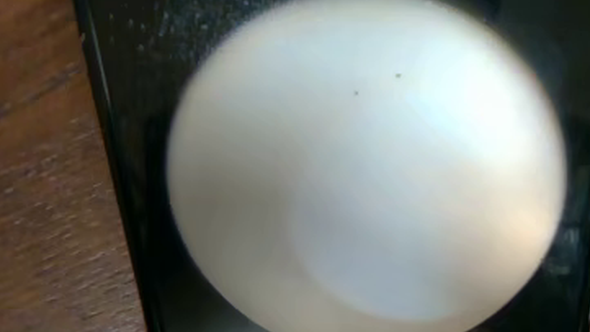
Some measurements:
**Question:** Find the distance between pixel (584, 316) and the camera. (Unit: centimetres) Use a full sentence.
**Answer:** The z-distance from the camera to pixel (584, 316) is 7.9 cm.

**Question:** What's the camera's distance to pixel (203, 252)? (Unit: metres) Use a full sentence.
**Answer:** From the viewpoint of this photo, pixel (203, 252) is 0.080 m away.

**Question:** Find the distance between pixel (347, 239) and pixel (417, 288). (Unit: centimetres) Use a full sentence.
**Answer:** The vector from pixel (347, 239) to pixel (417, 288) has a length of 1.3 cm.

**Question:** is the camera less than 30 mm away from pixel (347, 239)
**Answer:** Nope.

